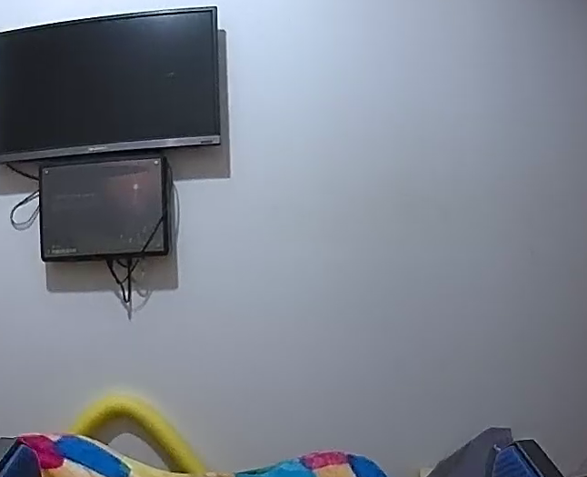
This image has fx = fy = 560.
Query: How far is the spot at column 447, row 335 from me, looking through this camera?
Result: It's 172.4 centimetres away.
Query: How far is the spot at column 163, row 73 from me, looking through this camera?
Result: It's 159.5 centimetres away.
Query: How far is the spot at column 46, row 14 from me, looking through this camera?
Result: It's 164.1 centimetres away.
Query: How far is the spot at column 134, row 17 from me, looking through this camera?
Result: It's 159.0 centimetres away.
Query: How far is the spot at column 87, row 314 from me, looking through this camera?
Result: It's 162.8 centimetres away.
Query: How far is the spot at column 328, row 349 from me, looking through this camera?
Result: It's 168.8 centimetres away.
